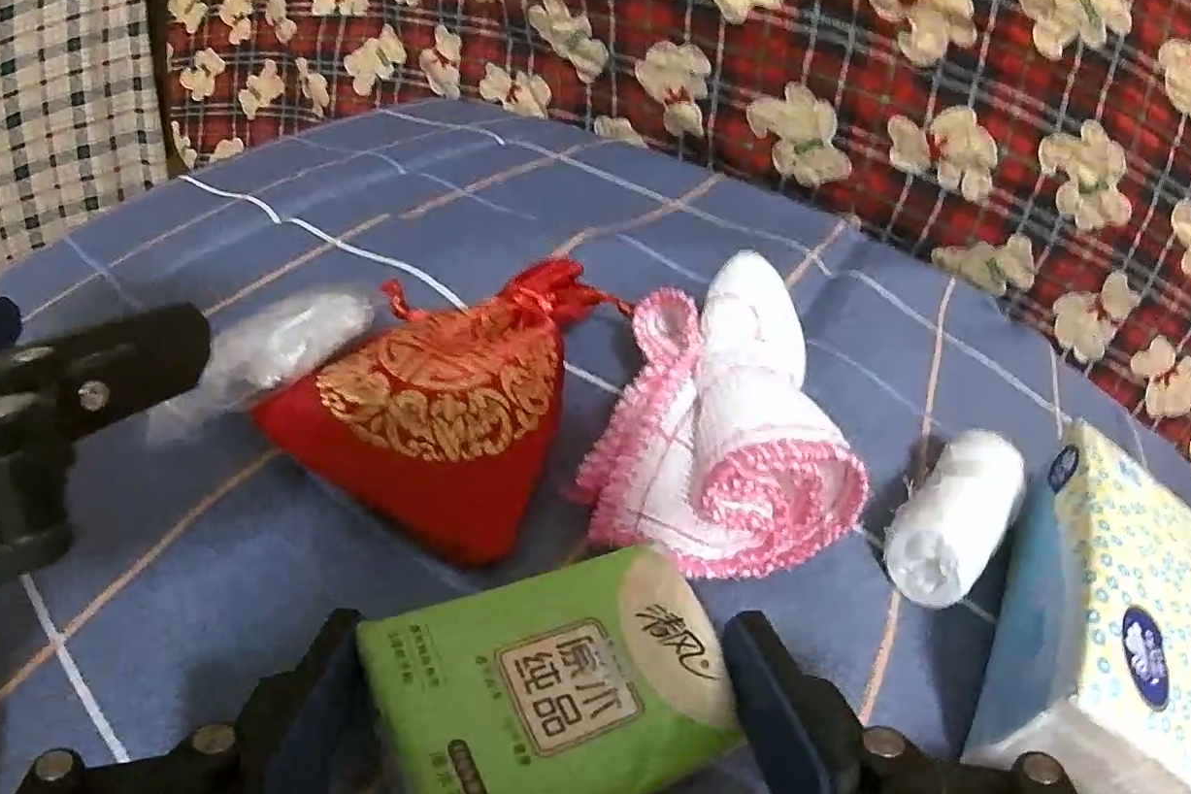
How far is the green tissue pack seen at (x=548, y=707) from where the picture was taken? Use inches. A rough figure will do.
approx. 4 inches
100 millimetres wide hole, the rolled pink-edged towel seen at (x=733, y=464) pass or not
yes
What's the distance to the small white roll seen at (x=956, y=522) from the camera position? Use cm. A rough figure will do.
approx. 14 centimetres
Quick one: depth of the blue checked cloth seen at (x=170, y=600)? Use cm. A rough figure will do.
approx. 13 centimetres
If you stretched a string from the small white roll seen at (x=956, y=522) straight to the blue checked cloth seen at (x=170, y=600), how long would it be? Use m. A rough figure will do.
approx. 0.22 metres
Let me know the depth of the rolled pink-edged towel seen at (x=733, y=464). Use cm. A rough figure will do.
approx. 13 centimetres
